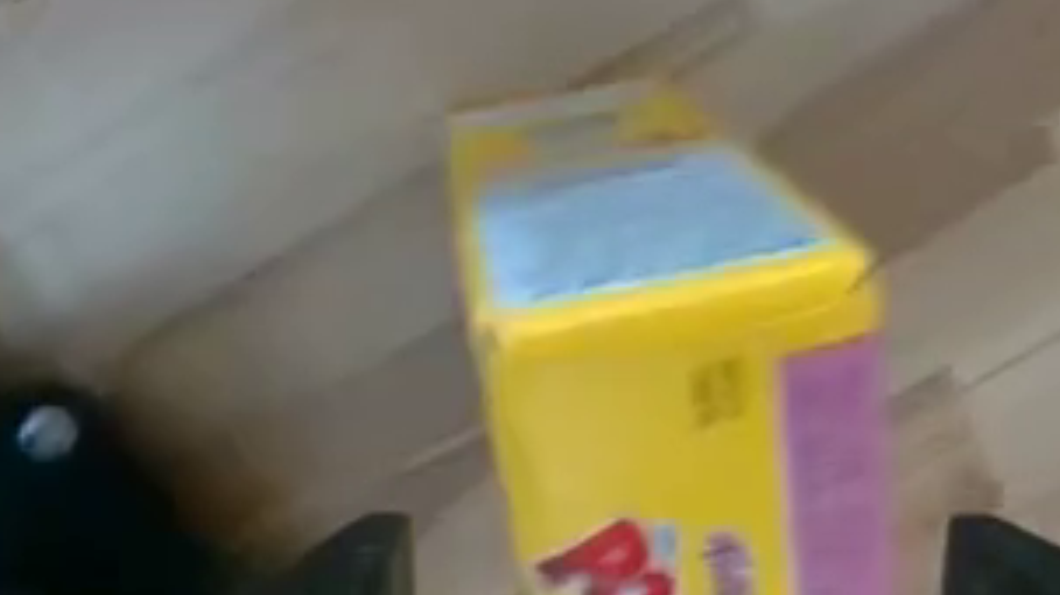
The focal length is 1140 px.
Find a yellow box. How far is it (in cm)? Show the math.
Pixel: (673, 295)
Opposite edges: (504, 479), (878, 404)
Span in the image = sqrt((878 - 504)^2 + (479 - 404)^2) = 381 px
Real span ≈ 4.0 cm
Distance = focal length * real span / span in the image = 1140 * 4.0 / 381 = 12.0 cm
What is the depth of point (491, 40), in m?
0.22
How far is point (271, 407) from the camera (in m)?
0.24
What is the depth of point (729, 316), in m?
0.11
